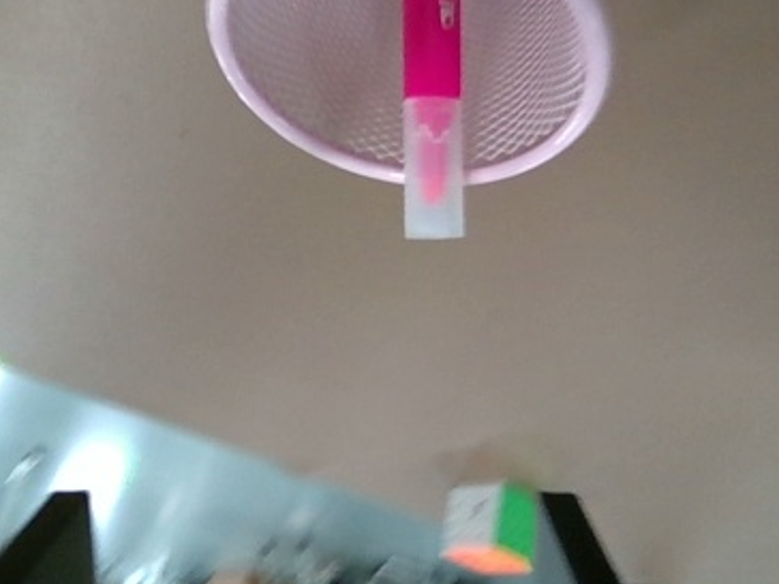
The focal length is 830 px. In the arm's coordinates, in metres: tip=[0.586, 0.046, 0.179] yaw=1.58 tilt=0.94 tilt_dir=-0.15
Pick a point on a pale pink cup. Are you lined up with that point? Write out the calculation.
Pale pink cup: at (326, 24)
Where the gripper would land if lowered vertically: (400, 155)
Error right in the picture ~ -0.025 m
Error up in the picture ~ 0.017 m
Picture right, in the arm's axes = (cos(yaw), sin(yaw)) = (cos(1.58), sin(1.58)) = (-0.009, 1.000)
Picture up, in the arm's axes = (-sin(yaw), cos(yaw)) = (-1.000, -0.009)
Move = error right * picture right + error up * picture up = -0.025 * (-0.009, 1.000) + 0.017 * (-1.000, -0.009) = (-0.017, -0.025) m
New position = tip + move = (0.586, 0.046) + (-0.017, -0.025) = (0.569, 0.021) m
Length of the move = sqrt((-0.017)**2 + (-0.025)**2) = 0.030 m
Lined up (within 0.02 m)? 0.030 >= 0.02, so no
